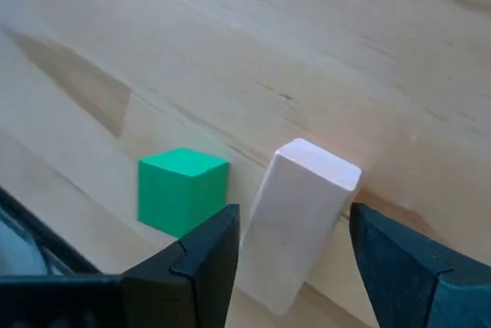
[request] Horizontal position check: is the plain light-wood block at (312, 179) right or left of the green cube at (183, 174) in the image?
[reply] right
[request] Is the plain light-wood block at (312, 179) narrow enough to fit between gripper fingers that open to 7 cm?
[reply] yep
